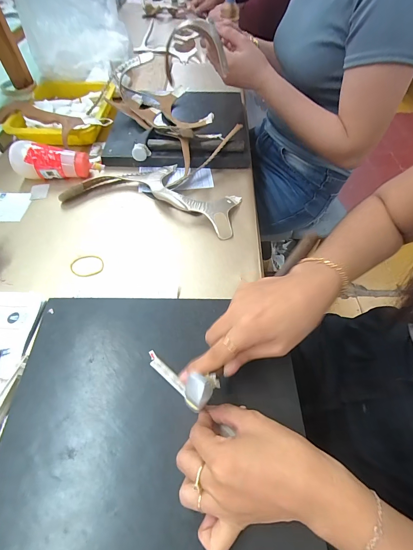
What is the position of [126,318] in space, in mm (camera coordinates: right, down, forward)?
(-100, 55, 351)

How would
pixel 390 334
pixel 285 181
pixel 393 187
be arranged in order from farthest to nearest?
pixel 285 181 → pixel 390 334 → pixel 393 187

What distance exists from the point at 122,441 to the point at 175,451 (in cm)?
5.3

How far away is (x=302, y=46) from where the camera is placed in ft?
1.625

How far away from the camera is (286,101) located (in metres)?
0.520

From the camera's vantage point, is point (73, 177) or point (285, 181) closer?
point (73, 177)

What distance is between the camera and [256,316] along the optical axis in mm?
249

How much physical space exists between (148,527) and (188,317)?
200 millimetres

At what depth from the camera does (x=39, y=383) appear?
30.3cm

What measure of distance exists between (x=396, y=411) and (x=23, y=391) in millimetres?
419

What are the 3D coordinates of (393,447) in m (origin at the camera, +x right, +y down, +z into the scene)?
(0.213, 0.197, 0.319)

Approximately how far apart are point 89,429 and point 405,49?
2.117 ft

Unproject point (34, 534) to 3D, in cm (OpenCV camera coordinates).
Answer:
(-14.4, 21.8, 23.4)

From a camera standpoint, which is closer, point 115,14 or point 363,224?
point 363,224

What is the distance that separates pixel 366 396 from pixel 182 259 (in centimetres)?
31.0

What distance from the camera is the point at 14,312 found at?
0.376 m

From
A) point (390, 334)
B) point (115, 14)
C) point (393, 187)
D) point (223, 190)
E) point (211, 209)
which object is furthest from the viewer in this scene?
point (115, 14)

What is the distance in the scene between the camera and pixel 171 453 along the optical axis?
269mm

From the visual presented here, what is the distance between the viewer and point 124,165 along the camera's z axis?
56.2 centimetres

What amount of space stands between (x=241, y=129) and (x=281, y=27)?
0.832 ft

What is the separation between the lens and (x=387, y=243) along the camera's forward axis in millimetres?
332

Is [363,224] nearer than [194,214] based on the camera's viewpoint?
Yes

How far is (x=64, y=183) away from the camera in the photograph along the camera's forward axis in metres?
0.542
